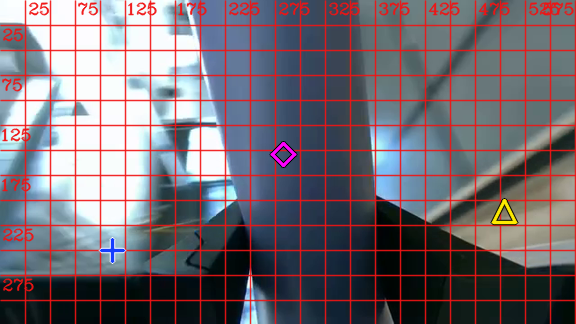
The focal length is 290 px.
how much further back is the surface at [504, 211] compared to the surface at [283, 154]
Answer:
0.380 meters
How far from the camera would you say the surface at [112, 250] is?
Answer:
3.543 meters
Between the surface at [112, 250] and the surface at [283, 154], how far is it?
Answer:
4.216 meters
